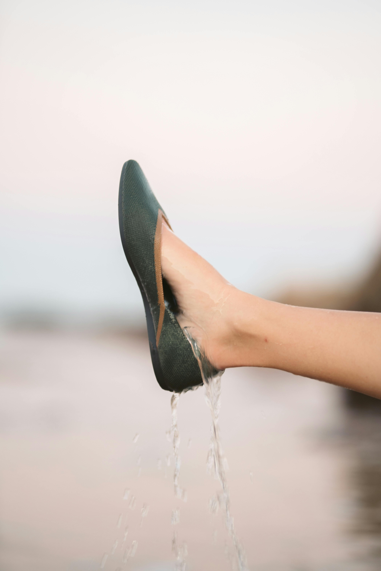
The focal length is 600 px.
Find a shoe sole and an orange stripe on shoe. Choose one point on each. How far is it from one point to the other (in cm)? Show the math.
Shoe sole: at (143, 296), depth ~ 62.9 cm
Orange stripe on shoe: at (159, 271), depth ~ 61.6 cm
Difference across the image ~ 3.1 cm
Depth difference = 62.9 - 61.6 = 1.3 cm
Total distance = sqrt(difference across the image**2 + depth difference**2) = sqrt(3.1**2 + 1.3**2) = 3.4 cm
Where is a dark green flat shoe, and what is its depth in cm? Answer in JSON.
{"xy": [153, 282], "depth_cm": 61.4}
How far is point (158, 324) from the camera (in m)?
0.62
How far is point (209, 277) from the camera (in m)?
0.61
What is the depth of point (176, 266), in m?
0.62
